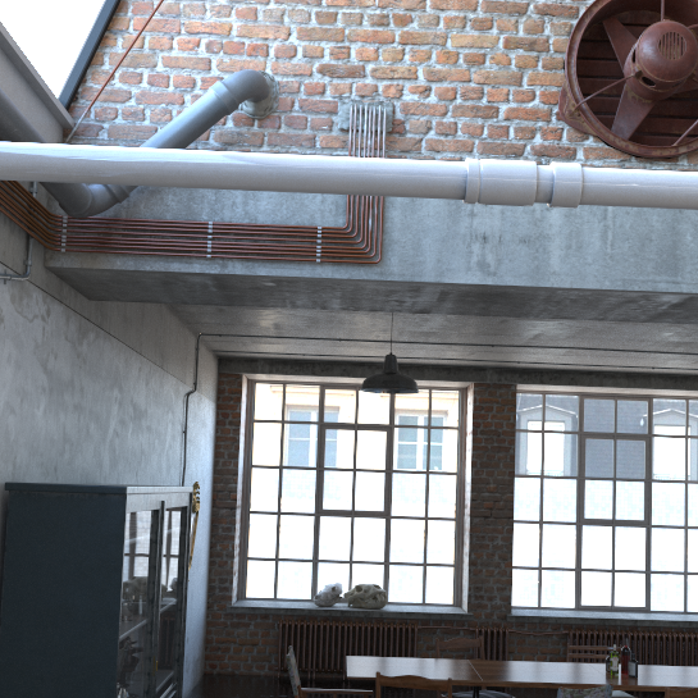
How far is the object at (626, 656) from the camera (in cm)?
926.4
